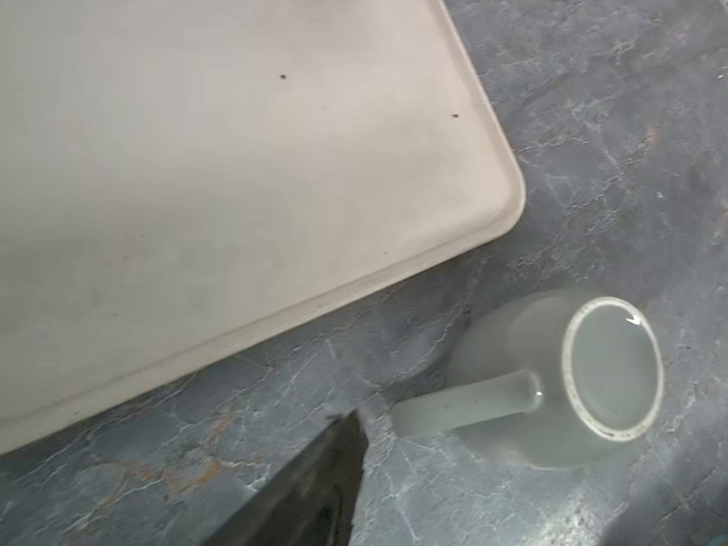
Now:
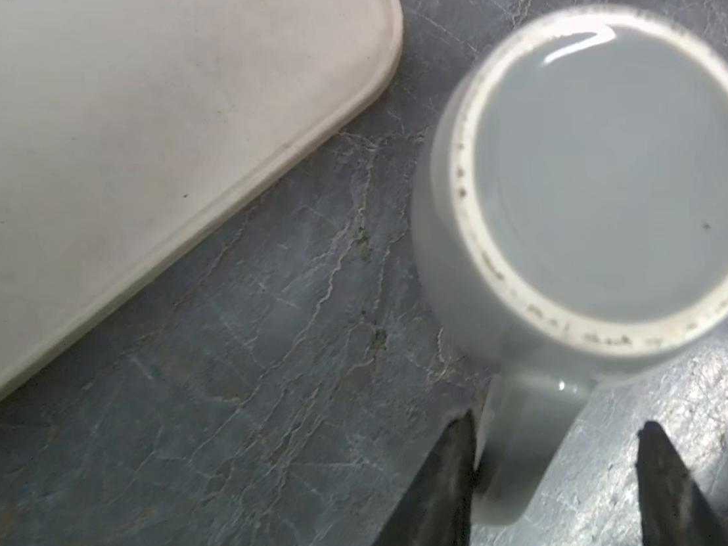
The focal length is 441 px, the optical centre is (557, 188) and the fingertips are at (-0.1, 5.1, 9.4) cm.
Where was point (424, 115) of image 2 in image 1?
[514, 254]
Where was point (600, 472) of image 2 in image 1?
[563, 499]
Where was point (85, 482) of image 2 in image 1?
[279, 410]
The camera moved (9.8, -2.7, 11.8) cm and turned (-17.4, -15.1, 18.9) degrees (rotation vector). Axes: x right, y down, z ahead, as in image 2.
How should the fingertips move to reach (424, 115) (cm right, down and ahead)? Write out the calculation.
Match in image 1: (514, 254)
Lens distortion: small
With the camera's turn undone = (514, 254) rotated by (17.4, 15.1, -18.9) degrees = (632, 112)
Parallax in x = 632 - 424 = 208 px
Pixels from centre = 632 - 557 = 75 px
Depth = (focal length · move right - pixels from centre · move ahead) / parallax = (441 · 9.8 - 75 · 11.8) / 208 = (4321.8 - 885) / 208 = 3436.8 / 208 = 16.5 cm
Right of the camera ≈ -5.0 cm
Down from the camera ≈ -2.5 cm
Offset = (right, down, depth) - fingertips = (-5.0, -2.5, 16.5) - (-0.1, 5.1, 9.4) = (-4.9, -7.6, 7.1) cm
Between the fingers? no
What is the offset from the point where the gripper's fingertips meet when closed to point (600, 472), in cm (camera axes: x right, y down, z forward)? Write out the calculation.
Match in image 1: (563, 499)
Lens distortion: small
With the camera's turn undone = (563, 499) rotated by (17.4, 15.1, -18.9) degrees = (745, 309)
Parallax in y = 309 - 472 = -163 px
Pixels from centre = 309 - 188 = 121 px
Depth = (focal length · move down - pixels from centre · move ahead) / parallax = (441 · (-2.7) - 121 · 11.8) / (-163) = (-1190.7 - 1427.8) / (-163) = -2618.5 / (-163) = 16.1 cm
Right of the camera ≈ 1.5 cm
Down from the camera ≈ 9.7 cm
Offset = (right, down, depth) - fingertips = (1.5, 9.7, 16.1) - (-0.1, 5.1, 9.4) = (1.6, 4.6, 6.7) cm
Between the fingers? no
